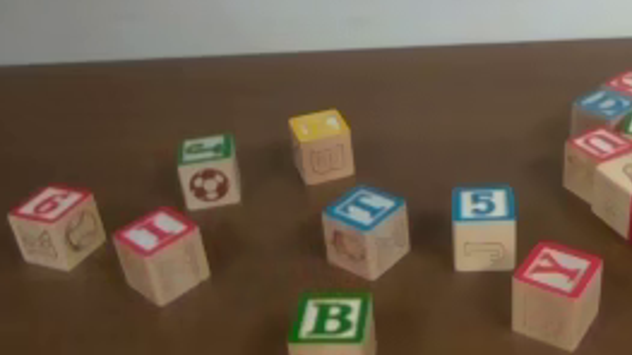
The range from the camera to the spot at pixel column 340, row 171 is 0.465 m.
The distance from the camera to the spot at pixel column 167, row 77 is 0.623 m.
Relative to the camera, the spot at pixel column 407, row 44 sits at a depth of 0.623 m.
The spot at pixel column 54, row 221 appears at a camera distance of 0.411 m.
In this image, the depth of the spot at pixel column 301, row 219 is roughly 0.437 m.
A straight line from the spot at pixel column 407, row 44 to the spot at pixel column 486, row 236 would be 0.291 m long.
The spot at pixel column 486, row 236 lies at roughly 0.366 m from the camera.
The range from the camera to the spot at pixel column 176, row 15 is 0.637 m.
